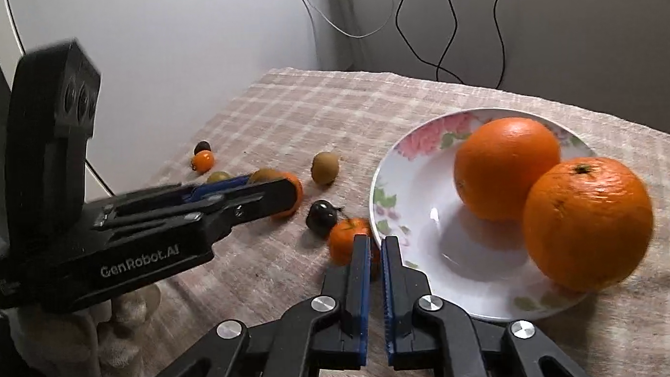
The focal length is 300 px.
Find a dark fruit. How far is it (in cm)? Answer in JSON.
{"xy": [321, 217], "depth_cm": 21.6}
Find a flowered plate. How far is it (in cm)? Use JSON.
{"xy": [475, 264], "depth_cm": 17.6}
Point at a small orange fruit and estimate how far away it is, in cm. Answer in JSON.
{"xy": [508, 154], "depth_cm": 15.9}
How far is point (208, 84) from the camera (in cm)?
42.8
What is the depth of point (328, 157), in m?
0.26
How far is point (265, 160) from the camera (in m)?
0.31
